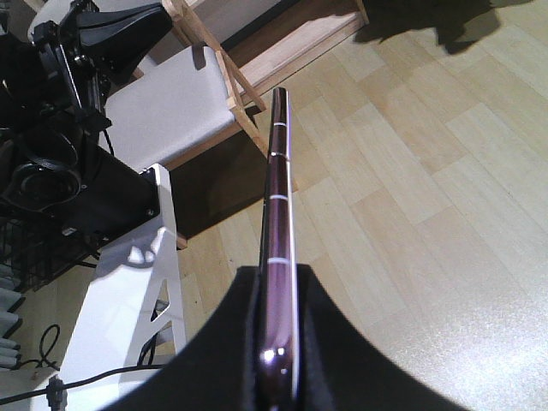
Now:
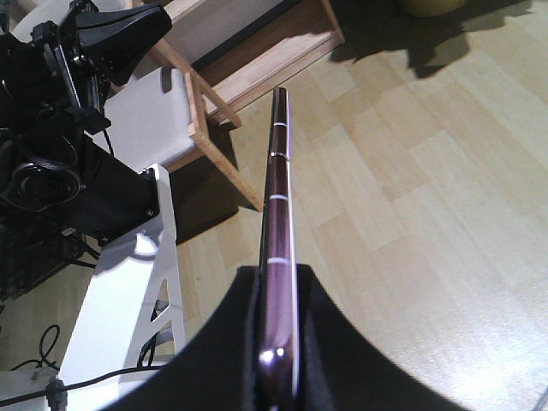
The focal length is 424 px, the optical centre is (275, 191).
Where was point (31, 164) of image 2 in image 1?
moved
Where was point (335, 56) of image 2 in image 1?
[360, 37]
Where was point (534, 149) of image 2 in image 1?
out of view
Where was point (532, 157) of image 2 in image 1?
out of view
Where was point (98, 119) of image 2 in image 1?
on the gripper
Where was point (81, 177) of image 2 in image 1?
on the gripper
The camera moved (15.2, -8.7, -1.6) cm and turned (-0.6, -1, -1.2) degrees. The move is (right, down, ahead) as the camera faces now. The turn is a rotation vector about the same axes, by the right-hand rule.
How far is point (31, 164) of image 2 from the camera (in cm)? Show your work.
Match in image 1: it moved, so can't triangulate
Depth ~ 41.4 cm
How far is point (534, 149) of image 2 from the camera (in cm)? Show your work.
Match in image 1: out of view, so can't triangulate
Depth ~ 113.0 cm
